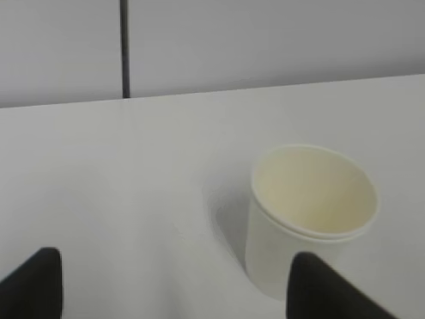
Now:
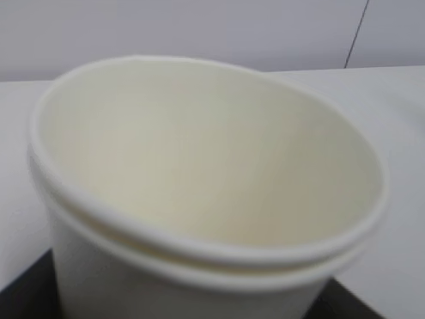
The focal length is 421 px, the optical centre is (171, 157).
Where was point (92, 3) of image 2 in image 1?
[240, 42]
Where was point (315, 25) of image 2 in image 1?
[414, 37]
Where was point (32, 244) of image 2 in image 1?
[218, 206]
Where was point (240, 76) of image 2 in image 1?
[326, 154]
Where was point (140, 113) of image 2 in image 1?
[280, 167]
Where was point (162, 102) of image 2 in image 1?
[290, 163]
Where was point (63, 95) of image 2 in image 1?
[255, 169]
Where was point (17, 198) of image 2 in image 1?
[207, 180]
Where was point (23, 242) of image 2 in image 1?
[214, 205]
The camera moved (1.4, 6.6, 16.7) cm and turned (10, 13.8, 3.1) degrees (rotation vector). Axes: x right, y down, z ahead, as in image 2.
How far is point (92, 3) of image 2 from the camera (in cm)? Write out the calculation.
In image 1: (240, 42)
Lens distortion: small
With the camera's turn undone = (240, 42) rotated by (-10, -13.8, -3.1) degrees = (133, 118)
Parallax in y = 118 - 3 = 115 px
Pixels from centre = 118 - 157 = -39 px
Depth = (focal length * move down - pixels from centre * move ahead) / parallax = (421 * 6.6 - (-39) * 16.7) / 115 = (2778.6 - (-651.3)) / 115 = 3429.9 / 115 = 29.8 cm
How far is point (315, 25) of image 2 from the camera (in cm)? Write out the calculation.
In image 1: (414, 37)
Lens distortion: small
With the camera's turn undone = (414, 37) rotated by (-10, -13.8, -3.1) degrees = (284, 113)
Parallax in y = 113 - 25 = 88 px
Pixels from centre = 113 - 157 = -44 px
Depth = (focal length * move down - pixels from centre * move ahead) / parallax = (421 * 6.6 - (-44) * 16.7) / 88 = (2778.6 - (-734.8)) / 88 = 3513.4 / 88 = 39.9 cm
